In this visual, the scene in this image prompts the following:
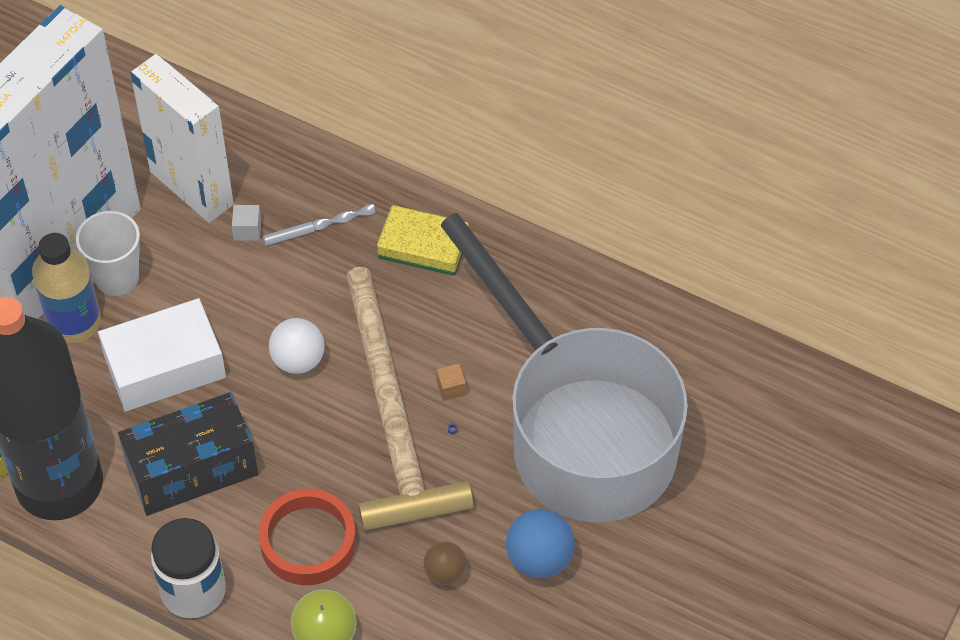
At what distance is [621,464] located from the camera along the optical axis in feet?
7.52

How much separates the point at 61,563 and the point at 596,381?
1.859 ft

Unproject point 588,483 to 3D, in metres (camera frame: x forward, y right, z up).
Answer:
(2.191, 0.104, -0.156)

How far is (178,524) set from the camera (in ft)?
7.05

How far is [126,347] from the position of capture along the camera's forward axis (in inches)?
91.04

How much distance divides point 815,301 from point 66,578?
109.5 centimetres

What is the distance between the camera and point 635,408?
7.632 ft

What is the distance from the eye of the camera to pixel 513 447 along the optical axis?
2306 mm

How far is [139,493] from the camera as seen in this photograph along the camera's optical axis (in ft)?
7.34

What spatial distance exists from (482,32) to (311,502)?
136.9 cm

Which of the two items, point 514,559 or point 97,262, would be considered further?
point 97,262

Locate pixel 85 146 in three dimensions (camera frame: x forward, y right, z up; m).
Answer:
(2.296, -0.396, 0.174)

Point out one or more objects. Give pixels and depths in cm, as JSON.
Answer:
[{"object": "cube", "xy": [246, 222], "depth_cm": 242.2}, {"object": "hammer", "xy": [395, 425], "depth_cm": 229.0}]

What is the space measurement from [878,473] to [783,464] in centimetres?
9.5

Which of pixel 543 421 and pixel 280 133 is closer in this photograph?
pixel 543 421

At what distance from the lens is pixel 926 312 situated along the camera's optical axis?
125.79 inches

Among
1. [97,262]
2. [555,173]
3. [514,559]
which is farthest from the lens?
[555,173]

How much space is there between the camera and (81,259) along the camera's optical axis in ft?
7.56
